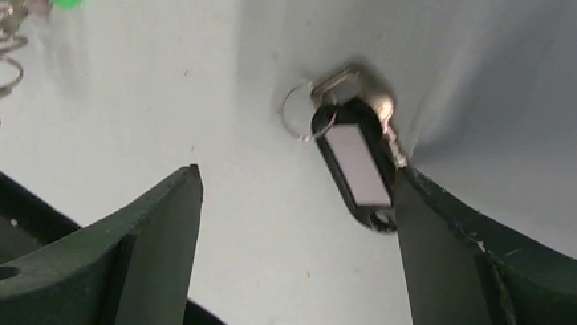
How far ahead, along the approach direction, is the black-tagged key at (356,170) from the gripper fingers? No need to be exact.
1 centimetre
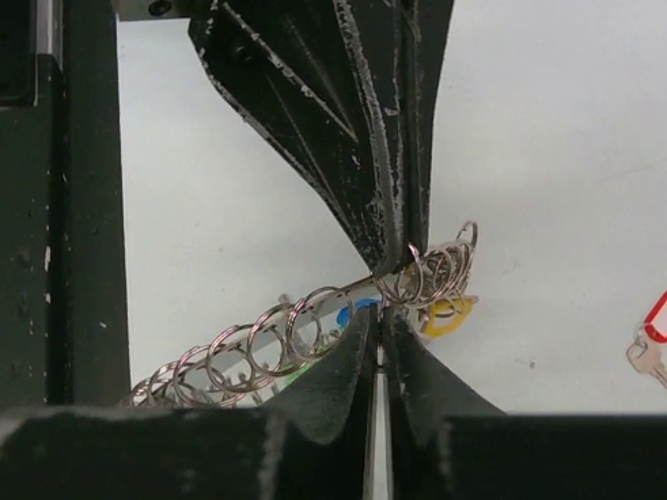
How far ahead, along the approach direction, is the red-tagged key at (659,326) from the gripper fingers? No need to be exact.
12 centimetres
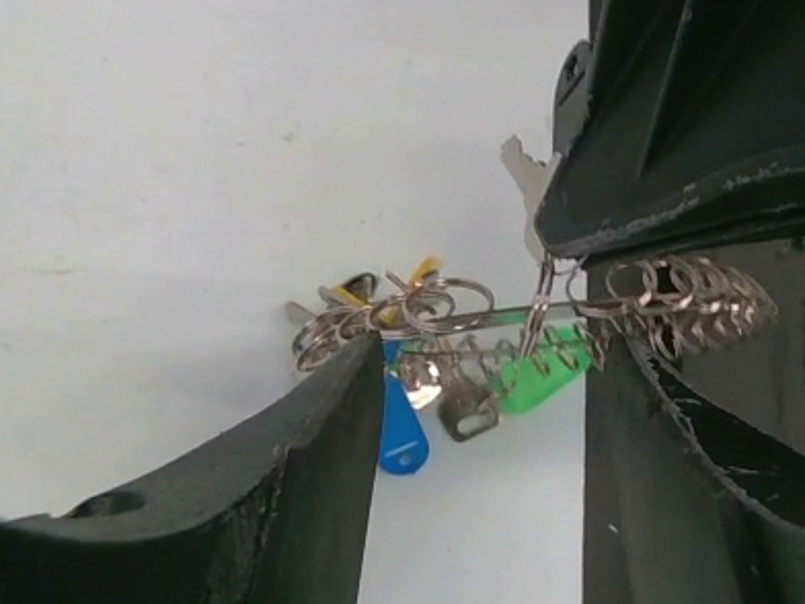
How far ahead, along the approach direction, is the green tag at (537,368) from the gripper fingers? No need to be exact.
10 centimetres
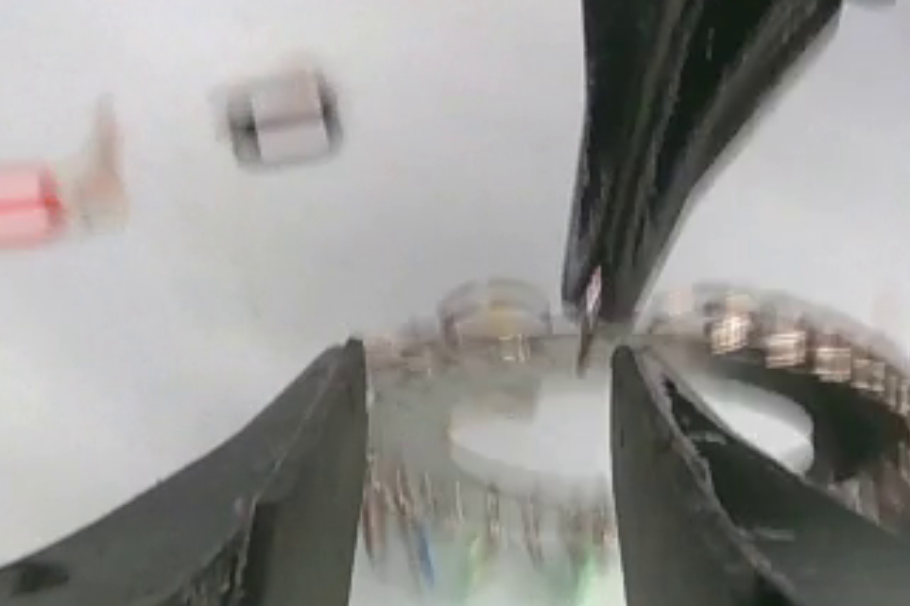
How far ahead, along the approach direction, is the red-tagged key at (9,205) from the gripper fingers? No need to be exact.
23 centimetres
